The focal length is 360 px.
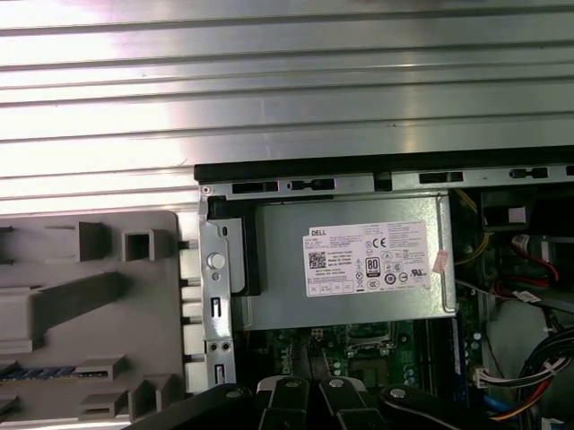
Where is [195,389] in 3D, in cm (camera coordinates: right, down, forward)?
(-9.6, 17.8, 36.9)

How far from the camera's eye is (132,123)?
37.9cm

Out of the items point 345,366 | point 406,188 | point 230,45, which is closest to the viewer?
point 406,188

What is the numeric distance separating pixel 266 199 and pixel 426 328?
245mm

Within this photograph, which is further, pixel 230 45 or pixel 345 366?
pixel 230 45

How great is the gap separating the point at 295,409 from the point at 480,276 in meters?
0.34

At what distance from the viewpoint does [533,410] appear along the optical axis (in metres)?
0.31

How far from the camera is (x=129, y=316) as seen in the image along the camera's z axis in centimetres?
36.6

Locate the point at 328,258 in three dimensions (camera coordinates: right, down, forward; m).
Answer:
(0.026, 0.024, 0.219)

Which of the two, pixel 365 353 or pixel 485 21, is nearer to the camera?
pixel 365 353

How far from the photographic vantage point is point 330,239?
0.22 metres

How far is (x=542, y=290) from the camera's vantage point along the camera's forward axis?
29.6 centimetres

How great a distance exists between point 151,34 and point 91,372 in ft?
1.17

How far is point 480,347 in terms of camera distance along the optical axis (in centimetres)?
35.8

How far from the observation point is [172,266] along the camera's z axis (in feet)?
1.22

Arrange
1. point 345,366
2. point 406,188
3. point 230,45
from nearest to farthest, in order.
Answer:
point 406,188, point 345,366, point 230,45

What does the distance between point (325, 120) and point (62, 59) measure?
0.29m

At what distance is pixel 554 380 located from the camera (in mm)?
372

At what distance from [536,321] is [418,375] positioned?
0.14 m

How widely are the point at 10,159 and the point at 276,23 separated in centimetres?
32.3

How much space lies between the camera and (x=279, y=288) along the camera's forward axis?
0.22 metres

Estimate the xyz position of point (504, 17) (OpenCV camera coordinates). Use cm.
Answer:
(24.2, -22.6, 39.1)

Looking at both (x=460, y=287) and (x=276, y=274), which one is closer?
(x=276, y=274)
